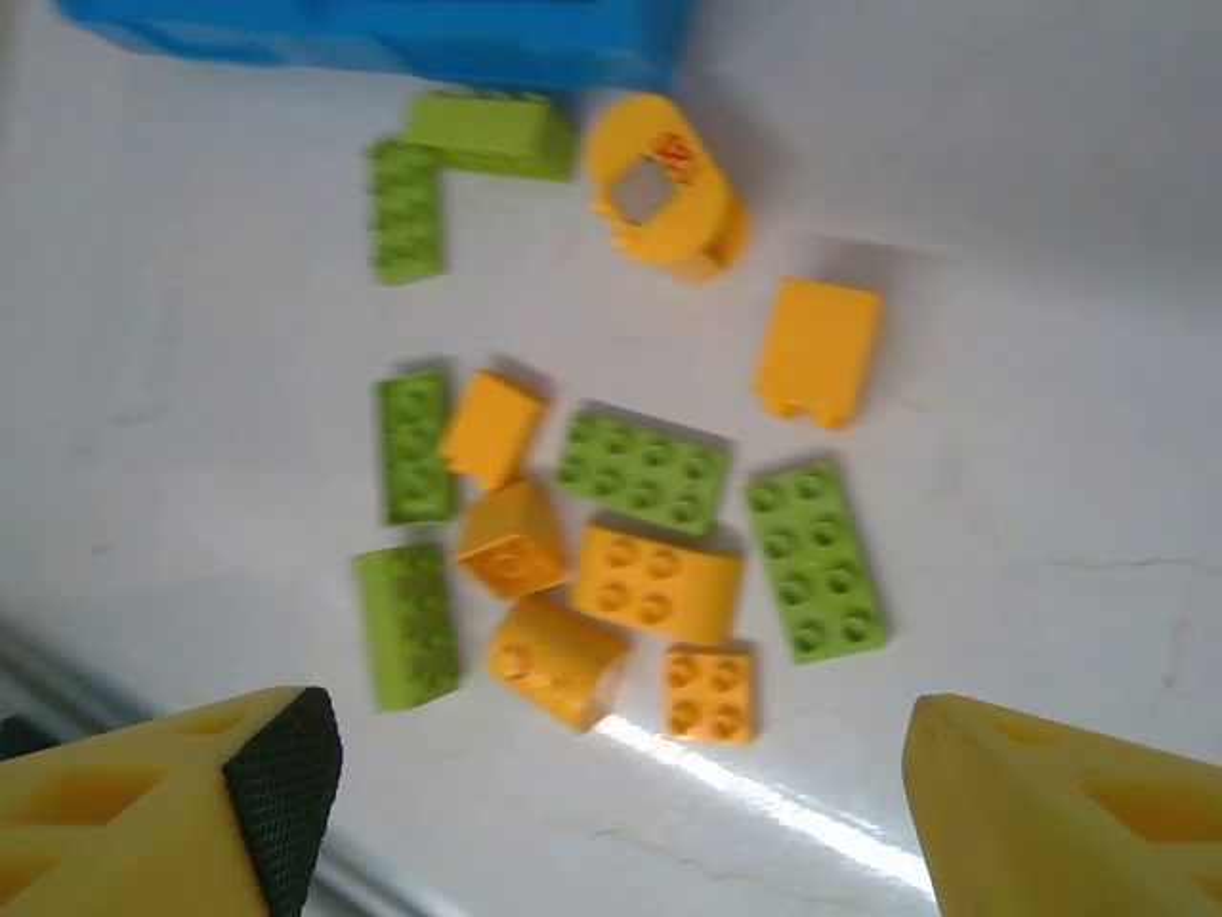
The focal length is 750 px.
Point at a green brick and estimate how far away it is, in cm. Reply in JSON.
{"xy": [799, 507], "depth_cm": 25.5}
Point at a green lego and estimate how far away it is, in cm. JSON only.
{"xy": [405, 602], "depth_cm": 29.8}
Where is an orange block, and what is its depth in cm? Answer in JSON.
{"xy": [821, 335], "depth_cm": 23.1}
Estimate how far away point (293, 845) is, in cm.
8.3
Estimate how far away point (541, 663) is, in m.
0.272
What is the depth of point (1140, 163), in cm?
22.4
